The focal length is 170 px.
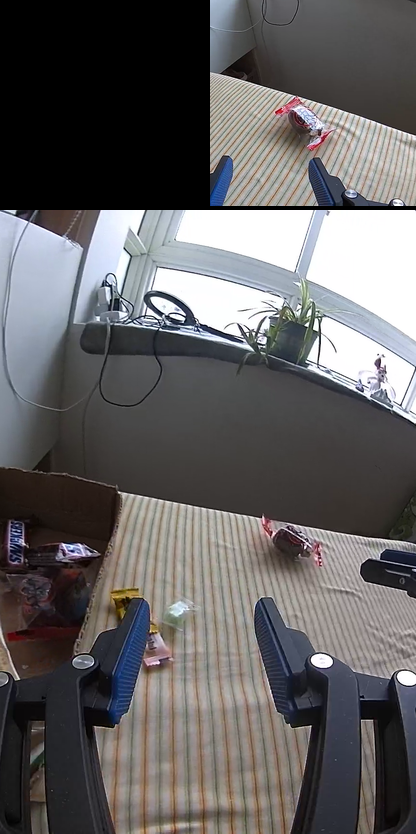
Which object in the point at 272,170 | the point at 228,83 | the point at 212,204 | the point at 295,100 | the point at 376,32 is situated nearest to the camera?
the point at 212,204

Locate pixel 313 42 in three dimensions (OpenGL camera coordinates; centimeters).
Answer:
(1.0, 23.1, -62.5)

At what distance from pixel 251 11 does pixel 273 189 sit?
2.306 ft

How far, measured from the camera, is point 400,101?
0.614 meters

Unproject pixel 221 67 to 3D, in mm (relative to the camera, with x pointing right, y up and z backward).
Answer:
(-356, 149, -598)

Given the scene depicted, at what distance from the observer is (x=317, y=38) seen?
0.613 m

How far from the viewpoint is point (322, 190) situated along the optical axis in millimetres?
85

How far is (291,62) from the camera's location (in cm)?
72.4

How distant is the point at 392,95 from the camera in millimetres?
618

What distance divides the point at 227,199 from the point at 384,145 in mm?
225

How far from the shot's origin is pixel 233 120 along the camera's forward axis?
25.6 centimetres

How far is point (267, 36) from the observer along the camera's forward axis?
683 millimetres

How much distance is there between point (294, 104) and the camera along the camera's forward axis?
0.849 feet

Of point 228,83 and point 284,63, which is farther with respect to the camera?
point 284,63

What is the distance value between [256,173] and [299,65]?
0.584 metres

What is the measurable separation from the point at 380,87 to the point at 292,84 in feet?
1.320

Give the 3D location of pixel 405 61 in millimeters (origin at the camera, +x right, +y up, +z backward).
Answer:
(330, 145, -520)

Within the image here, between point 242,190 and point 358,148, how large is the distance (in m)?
0.163

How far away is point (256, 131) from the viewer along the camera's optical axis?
9.53 inches

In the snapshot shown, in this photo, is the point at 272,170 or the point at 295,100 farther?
the point at 295,100

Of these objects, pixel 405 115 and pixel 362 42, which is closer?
pixel 362 42

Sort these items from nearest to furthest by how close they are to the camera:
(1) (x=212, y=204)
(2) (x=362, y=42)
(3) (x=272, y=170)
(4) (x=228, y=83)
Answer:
(1) (x=212, y=204) < (3) (x=272, y=170) < (4) (x=228, y=83) < (2) (x=362, y=42)

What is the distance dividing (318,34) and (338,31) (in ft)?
0.268
